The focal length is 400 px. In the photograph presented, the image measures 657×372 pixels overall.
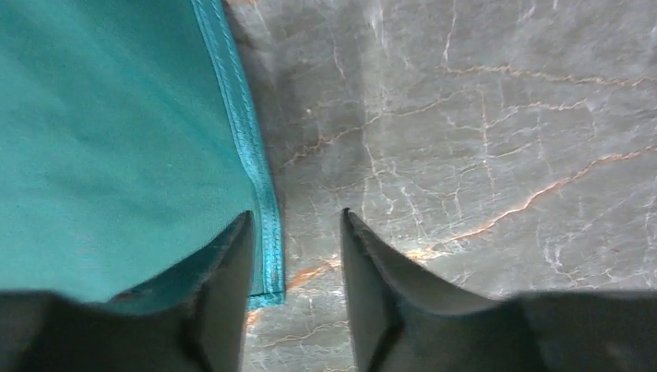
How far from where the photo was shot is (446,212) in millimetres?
180

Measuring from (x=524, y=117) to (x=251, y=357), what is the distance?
0.174 m

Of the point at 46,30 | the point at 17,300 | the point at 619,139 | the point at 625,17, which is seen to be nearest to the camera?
the point at 17,300

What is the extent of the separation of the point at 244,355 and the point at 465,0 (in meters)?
0.191

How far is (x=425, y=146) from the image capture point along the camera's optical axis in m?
0.161

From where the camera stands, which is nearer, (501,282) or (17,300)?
(17,300)

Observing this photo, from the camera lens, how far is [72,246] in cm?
16.0

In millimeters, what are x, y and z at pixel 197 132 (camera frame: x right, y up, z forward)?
(-48, 20, 144)

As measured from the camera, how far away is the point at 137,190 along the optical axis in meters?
0.151

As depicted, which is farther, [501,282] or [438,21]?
[501,282]

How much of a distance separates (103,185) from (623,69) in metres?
0.204

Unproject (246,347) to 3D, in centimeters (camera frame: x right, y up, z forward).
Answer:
(-4.3, -8.4, 20.6)

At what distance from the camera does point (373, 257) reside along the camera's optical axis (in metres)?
0.101

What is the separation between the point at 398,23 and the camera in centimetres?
13.6

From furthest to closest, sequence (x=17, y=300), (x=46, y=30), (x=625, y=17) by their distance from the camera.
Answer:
(x=625, y=17), (x=46, y=30), (x=17, y=300)

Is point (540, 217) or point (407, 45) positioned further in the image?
point (540, 217)

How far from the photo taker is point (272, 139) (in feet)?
0.492

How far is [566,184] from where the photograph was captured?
18.2 centimetres

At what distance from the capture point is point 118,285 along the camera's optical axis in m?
0.174

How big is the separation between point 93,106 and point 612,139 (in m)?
0.205

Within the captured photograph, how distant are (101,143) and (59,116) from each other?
16 mm

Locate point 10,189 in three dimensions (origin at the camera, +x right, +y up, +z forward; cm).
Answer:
(-12.1, -0.1, 14.3)
